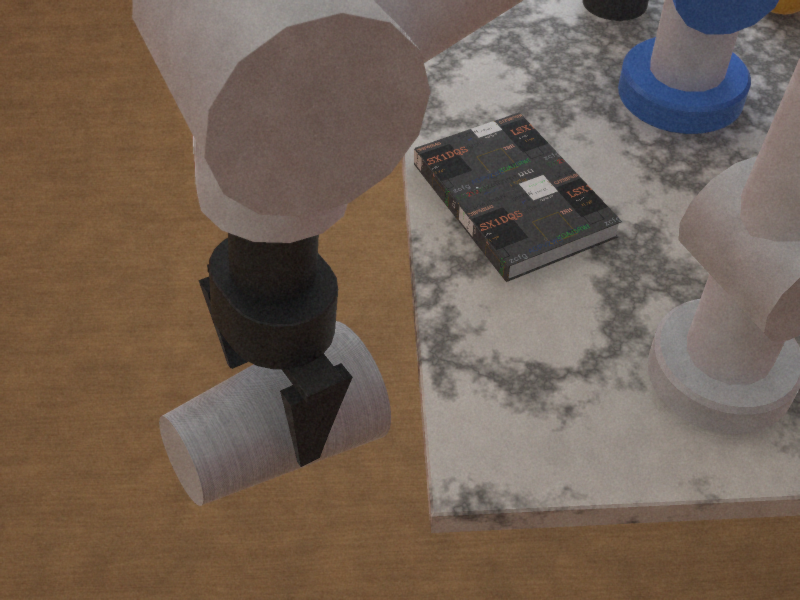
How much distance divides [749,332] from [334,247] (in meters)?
1.231

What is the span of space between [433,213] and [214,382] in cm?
84.8

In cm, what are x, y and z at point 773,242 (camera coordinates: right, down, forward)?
(24.1, -3.7, 62.2)

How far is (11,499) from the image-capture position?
1501 millimetres

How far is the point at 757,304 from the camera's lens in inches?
24.88

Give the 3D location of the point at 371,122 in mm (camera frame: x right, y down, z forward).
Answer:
(-11, -66, 359)

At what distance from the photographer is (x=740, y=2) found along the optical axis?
0.872 metres

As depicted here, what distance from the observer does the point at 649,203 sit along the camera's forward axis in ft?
2.995

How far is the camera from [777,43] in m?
1.080

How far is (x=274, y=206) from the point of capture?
36.8 cm

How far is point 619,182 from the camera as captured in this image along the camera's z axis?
93.2cm

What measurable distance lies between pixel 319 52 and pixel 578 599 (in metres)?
1.220

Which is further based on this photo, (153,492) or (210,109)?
(153,492)

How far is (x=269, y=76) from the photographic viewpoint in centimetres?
32.5

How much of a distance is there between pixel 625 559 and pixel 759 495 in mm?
765

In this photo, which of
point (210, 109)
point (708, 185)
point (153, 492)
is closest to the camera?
point (210, 109)
